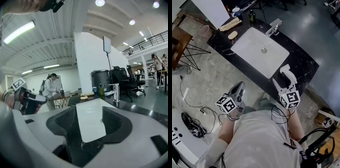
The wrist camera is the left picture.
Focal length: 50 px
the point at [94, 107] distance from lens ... 0.44 metres
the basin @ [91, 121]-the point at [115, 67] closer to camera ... The basin @ [91, 121]
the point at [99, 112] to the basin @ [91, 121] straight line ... 0.12 metres
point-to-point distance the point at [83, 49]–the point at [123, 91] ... 2.12 metres
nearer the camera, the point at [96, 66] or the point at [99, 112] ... The point at [99, 112]
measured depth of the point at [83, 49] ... 1.24 metres
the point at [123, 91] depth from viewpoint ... 1.64 metres
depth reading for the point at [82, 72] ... 1.28 metres
